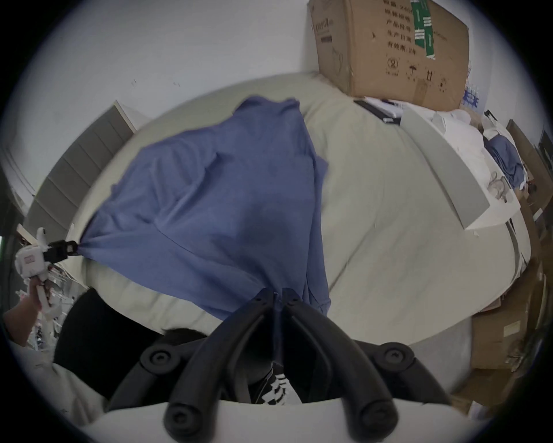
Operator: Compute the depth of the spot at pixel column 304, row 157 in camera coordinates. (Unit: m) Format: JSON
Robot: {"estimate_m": 0.228}
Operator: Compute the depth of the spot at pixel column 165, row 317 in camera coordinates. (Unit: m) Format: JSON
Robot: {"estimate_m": 0.157}
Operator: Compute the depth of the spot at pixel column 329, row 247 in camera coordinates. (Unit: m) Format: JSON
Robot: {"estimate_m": 0.167}
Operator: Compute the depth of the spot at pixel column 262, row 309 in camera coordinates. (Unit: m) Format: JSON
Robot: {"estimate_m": 0.079}
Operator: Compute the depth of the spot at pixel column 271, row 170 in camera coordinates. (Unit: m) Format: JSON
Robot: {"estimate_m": 0.227}
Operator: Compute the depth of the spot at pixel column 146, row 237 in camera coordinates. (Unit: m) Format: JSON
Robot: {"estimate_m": 0.215}
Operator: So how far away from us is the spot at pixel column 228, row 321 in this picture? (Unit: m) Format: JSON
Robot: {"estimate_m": 0.069}
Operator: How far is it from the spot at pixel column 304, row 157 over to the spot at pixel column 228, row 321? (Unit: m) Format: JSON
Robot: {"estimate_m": 0.225}
